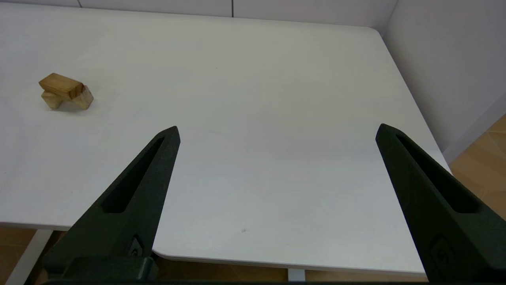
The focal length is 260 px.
Okay, and how long is the rectangular block at (57, 84)?
A: 94 mm B: 41 mm C: 62 mm D: 27 mm
Answer: C
The rectangular block at (57, 84) is how far from the camera?
A: 643 mm B: 398 mm
Answer: B
